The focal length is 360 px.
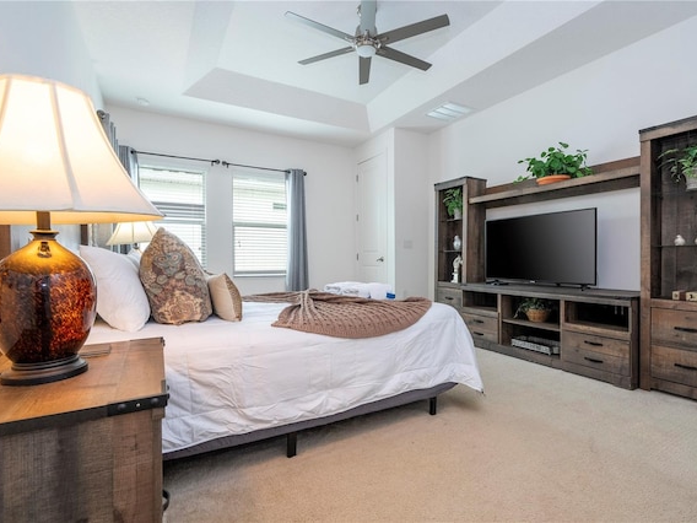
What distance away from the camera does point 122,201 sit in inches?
33.7

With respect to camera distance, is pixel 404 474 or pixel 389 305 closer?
pixel 404 474

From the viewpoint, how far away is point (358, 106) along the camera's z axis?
5021 mm

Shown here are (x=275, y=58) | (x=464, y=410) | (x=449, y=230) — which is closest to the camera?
(x=464, y=410)

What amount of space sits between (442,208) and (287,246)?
88.7 inches

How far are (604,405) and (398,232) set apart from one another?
10.3ft

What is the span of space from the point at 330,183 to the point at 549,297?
12.0 ft

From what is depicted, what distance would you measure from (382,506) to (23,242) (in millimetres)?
1689

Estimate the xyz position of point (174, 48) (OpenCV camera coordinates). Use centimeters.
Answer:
(-161, -198, 341)

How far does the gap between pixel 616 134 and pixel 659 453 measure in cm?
270

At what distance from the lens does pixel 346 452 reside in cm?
179

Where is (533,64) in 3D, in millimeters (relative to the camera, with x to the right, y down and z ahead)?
(1743, -1855, 3389)

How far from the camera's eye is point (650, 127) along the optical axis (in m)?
2.81

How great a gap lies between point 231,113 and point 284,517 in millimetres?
4416

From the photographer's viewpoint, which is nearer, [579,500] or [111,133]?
[579,500]

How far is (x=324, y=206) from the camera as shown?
225 inches

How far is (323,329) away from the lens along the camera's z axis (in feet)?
5.99

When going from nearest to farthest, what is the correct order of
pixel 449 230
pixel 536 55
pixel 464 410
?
pixel 464 410 → pixel 536 55 → pixel 449 230

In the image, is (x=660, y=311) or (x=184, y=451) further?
(x=660, y=311)

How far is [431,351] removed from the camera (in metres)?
2.14

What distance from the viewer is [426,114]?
4.52m

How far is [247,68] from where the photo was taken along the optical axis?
4048 mm

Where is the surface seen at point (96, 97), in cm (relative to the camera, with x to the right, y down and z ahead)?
(-252, -164, 370)
